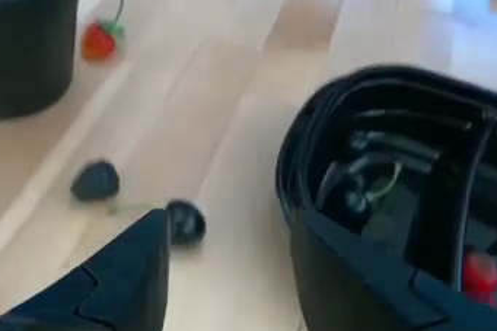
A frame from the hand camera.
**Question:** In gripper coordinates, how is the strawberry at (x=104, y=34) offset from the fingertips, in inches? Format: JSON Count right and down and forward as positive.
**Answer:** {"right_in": -2.9, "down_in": -0.7, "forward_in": 9.9}

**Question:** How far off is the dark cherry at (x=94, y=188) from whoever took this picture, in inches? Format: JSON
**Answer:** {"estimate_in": 10.3}

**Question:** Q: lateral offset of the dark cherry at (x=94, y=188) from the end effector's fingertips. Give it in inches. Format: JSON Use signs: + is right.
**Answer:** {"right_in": -2.5}

